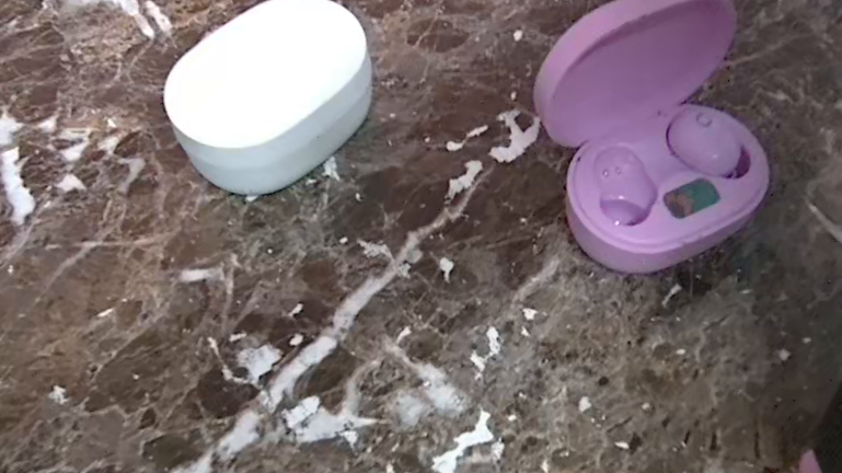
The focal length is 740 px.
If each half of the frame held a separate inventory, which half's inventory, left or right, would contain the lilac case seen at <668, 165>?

Right.

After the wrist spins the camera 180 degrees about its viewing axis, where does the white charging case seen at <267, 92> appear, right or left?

Right.

